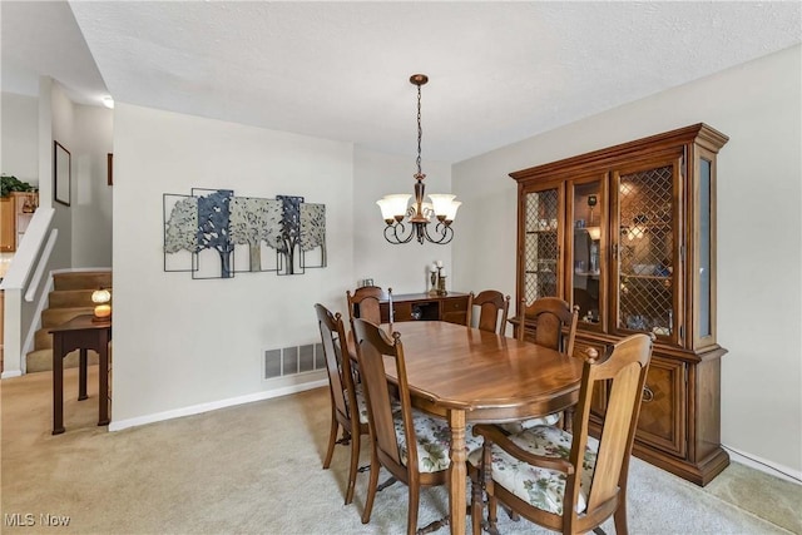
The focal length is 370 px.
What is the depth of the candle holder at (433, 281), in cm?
465.2
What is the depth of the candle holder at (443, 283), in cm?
455.5
